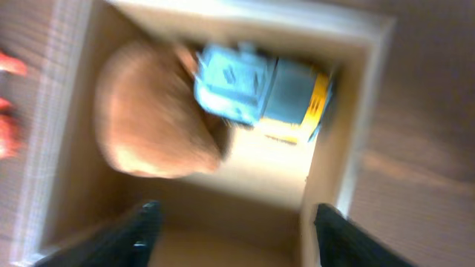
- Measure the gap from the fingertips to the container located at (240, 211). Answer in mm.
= 153
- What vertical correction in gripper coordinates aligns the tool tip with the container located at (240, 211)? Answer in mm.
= down by 101
